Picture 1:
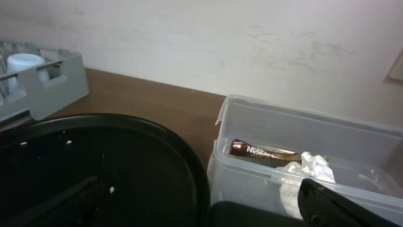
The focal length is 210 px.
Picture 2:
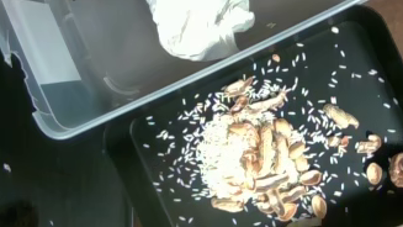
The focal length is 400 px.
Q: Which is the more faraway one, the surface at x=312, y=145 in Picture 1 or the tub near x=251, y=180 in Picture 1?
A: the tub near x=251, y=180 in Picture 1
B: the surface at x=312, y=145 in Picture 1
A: B
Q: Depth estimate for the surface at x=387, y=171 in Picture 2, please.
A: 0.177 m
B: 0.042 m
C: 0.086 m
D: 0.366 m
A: D
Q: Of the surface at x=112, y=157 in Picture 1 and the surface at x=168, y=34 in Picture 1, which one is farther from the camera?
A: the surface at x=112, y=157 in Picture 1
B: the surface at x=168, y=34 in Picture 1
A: B
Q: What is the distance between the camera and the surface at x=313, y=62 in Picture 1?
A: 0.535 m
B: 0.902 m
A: A
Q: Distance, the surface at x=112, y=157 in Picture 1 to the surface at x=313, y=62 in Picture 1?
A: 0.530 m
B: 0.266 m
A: A
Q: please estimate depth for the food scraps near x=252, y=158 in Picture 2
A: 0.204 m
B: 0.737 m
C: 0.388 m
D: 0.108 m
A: C
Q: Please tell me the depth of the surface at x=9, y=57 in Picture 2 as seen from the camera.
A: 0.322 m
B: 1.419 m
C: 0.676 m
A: A
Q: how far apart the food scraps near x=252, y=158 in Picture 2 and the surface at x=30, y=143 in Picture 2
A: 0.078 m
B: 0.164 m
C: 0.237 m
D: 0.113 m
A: C
